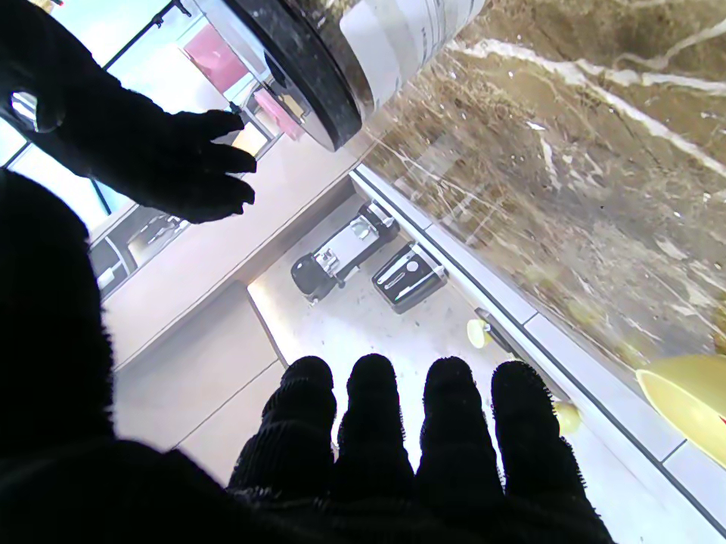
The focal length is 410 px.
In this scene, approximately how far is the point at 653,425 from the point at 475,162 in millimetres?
467

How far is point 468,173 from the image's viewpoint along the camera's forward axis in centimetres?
35.0

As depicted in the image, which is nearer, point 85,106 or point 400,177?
point 85,106

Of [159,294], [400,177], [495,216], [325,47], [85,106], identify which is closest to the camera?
[325,47]

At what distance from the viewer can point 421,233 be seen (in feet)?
2.51

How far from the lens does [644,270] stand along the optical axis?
0.24 meters

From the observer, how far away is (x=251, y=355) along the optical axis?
2.584 feet

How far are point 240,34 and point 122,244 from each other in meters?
1.11

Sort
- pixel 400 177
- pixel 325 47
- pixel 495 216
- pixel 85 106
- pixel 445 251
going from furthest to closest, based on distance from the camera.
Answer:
pixel 445 251 → pixel 400 177 → pixel 495 216 → pixel 85 106 → pixel 325 47

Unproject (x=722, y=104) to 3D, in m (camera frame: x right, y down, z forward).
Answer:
(0.111, -0.052, 0.129)

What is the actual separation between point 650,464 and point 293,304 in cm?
59.2

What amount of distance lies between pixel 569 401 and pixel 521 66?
0.53 metres

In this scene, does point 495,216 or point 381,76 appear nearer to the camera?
point 381,76

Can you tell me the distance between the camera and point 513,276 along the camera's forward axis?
1.599 feet

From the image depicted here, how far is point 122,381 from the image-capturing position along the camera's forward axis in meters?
0.86

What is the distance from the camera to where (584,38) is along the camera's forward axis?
15.2 cm

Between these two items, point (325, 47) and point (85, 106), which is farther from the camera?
point (85, 106)

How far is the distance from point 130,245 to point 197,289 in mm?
305

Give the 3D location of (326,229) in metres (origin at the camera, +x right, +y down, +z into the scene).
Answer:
(-0.075, -0.088, 0.848)

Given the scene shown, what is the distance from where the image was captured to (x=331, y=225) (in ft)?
2.79

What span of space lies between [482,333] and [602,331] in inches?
10.31

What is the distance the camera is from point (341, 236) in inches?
32.49

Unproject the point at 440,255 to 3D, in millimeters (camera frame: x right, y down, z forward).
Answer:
(136, -30, 730)
